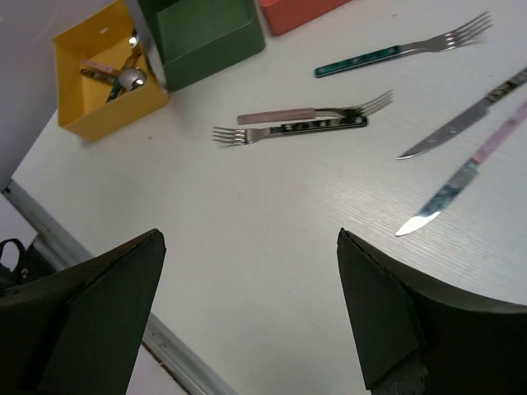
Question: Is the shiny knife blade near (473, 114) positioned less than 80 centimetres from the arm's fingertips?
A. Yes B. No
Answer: A

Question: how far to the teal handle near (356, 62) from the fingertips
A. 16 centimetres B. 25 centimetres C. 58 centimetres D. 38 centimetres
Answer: D

